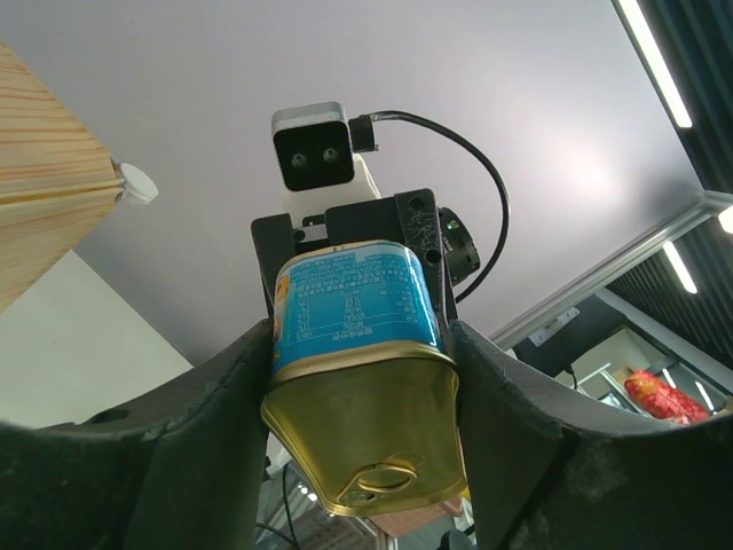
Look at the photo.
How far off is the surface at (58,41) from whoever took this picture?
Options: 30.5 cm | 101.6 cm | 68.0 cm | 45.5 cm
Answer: 68.0 cm
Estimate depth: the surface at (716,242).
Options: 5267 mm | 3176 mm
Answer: 3176 mm
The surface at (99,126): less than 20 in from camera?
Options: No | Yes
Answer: No
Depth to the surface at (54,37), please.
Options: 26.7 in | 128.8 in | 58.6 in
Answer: 26.7 in
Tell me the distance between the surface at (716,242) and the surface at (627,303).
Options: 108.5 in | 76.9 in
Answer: 76.9 in
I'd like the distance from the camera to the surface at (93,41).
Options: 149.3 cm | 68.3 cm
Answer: 68.3 cm
